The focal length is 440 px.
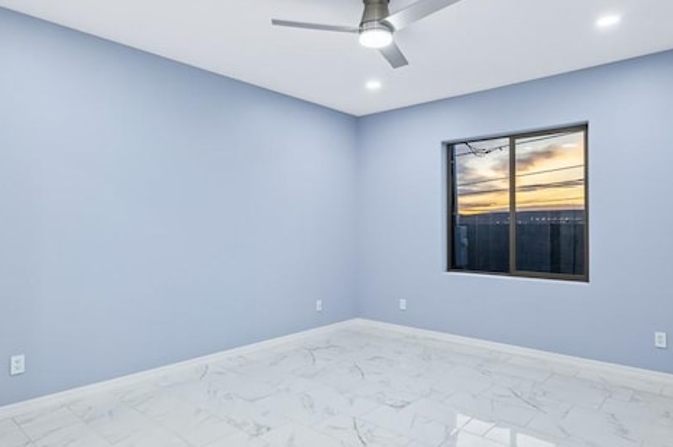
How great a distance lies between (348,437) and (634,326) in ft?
8.67

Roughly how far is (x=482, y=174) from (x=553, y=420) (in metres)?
2.74

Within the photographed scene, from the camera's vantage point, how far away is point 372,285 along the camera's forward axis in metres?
5.46

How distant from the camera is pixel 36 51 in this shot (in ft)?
10.2

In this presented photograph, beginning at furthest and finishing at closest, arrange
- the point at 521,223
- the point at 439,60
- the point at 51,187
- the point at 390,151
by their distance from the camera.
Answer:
1. the point at 390,151
2. the point at 521,223
3. the point at 439,60
4. the point at 51,187

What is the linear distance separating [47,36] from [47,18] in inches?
4.9

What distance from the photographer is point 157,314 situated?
12.2 feet

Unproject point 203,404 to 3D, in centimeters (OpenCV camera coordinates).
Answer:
(-95, 130, 316)

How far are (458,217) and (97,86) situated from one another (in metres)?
3.75

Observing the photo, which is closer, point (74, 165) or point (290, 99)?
point (74, 165)

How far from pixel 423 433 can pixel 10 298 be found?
2.82 m

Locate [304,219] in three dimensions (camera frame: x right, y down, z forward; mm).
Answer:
(-356, -48, 5011)

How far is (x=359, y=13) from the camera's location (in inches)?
117

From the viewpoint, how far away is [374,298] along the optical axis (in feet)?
17.9

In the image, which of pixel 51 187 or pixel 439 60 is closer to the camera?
pixel 51 187

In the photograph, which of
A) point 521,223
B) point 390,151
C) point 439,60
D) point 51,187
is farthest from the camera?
point 390,151

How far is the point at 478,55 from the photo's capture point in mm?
3616

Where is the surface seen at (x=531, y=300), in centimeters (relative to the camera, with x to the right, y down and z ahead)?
(190, 75, 418)

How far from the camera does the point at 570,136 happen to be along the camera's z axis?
4213mm

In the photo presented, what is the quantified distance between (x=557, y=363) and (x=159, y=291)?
3.59m

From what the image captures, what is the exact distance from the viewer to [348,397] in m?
3.29

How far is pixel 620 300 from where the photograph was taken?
3.66 m

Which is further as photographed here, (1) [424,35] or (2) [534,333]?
(2) [534,333]
